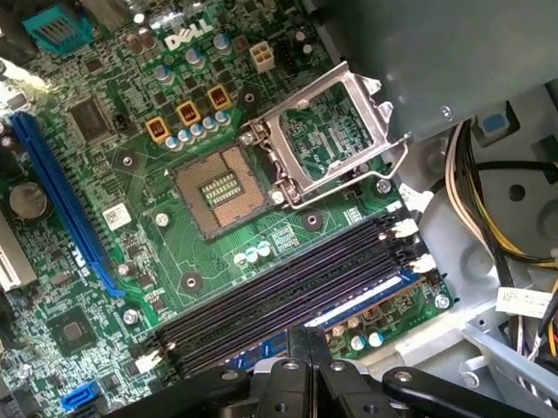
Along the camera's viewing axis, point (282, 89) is 209 millimetres out.
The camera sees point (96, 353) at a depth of 208 millimetres.
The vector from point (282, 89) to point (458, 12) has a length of 110 millimetres.
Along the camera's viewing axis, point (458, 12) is 112 millimetres out.
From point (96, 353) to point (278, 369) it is 144 millimetres.
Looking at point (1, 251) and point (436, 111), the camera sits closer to point (436, 111).
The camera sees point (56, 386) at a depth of 207 millimetres.
